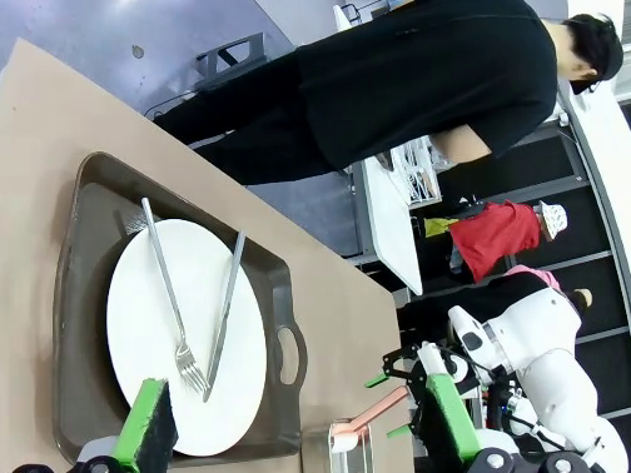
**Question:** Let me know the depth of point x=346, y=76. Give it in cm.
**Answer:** 97.1 cm.

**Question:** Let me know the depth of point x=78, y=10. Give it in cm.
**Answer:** 150.1 cm.

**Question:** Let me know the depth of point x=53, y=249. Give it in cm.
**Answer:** 35.2 cm.

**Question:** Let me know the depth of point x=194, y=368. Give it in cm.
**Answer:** 45.2 cm.

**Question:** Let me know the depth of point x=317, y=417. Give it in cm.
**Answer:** 70.6 cm.

